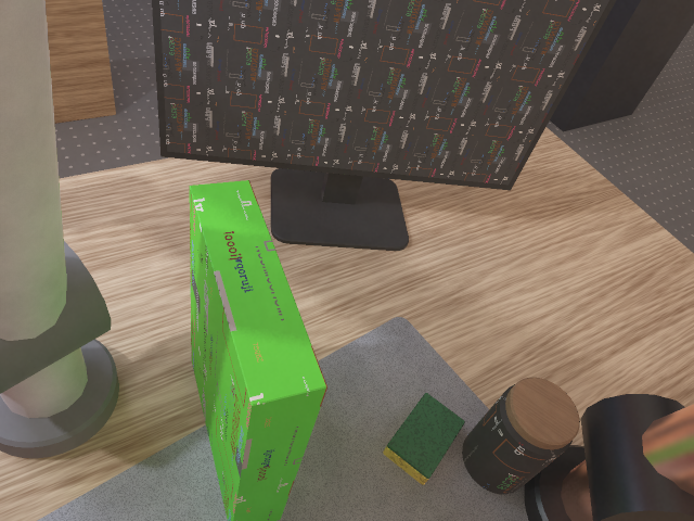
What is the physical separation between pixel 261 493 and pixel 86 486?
20.4 centimetres

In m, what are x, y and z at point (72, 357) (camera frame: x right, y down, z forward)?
(-0.267, 0.094, 0.538)

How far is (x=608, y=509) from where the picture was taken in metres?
0.509

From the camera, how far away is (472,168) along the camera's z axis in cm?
86.2

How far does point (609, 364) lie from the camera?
808mm

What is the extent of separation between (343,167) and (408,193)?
0.179 metres

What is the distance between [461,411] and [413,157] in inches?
14.71

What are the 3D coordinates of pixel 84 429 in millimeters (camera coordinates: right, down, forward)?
(-270, 173, 568)

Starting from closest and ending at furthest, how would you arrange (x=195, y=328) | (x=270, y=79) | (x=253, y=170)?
(x=195, y=328)
(x=270, y=79)
(x=253, y=170)

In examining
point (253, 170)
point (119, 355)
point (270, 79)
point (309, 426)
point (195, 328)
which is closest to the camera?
point (309, 426)

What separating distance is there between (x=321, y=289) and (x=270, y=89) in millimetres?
281

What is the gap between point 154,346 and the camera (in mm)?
679

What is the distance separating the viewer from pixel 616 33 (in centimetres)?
222.6

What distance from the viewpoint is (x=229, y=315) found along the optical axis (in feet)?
1.280

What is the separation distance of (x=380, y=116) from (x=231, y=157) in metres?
0.222

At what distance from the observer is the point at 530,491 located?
63.0 cm

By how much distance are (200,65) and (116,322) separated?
1.107ft

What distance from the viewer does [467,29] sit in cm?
68.9

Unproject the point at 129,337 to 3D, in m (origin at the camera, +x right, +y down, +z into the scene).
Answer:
(-0.268, 0.094, 0.681)

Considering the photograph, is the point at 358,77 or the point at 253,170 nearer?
the point at 358,77

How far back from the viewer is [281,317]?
39.8 centimetres

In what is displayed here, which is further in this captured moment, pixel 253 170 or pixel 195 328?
pixel 253 170
